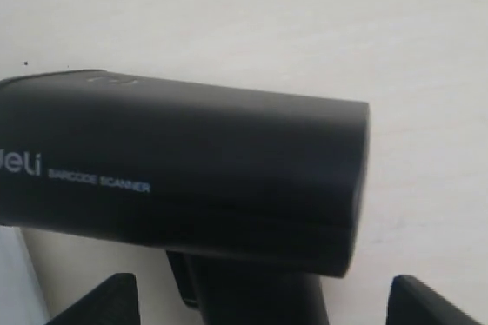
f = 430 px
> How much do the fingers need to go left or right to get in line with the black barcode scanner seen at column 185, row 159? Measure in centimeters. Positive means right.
-1.9
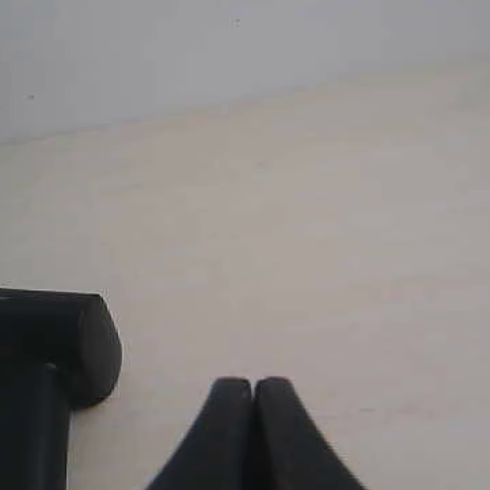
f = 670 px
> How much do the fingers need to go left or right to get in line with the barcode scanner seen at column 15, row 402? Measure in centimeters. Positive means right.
-11.2
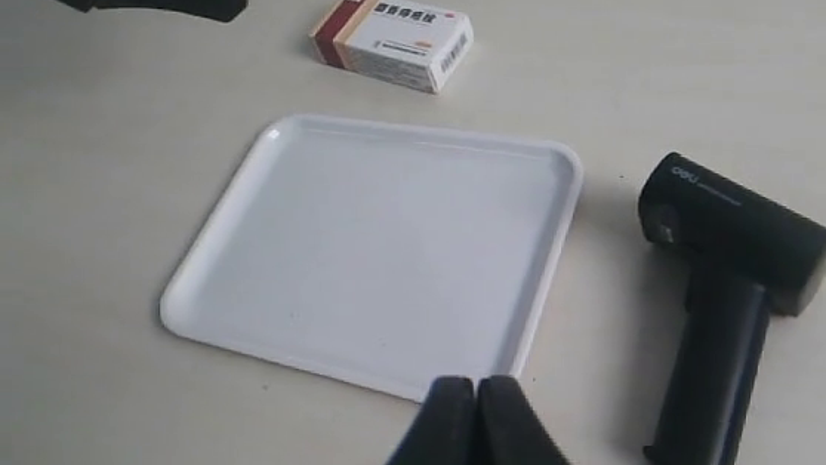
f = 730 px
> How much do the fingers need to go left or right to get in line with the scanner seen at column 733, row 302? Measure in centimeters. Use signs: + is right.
13.1
